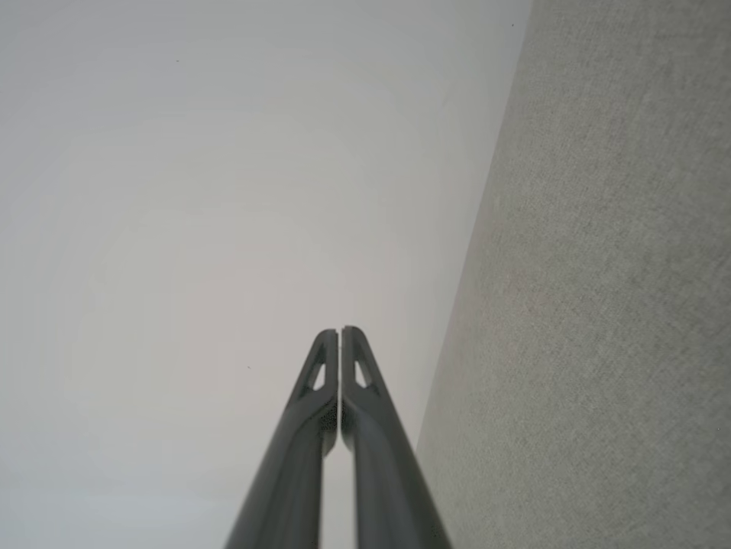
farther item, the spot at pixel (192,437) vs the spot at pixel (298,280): The spot at pixel (192,437).
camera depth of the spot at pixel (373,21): 0.466 m.
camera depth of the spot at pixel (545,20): 0.293 m.
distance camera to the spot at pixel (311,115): 0.513 m.
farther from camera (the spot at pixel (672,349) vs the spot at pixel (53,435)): The spot at pixel (53,435).
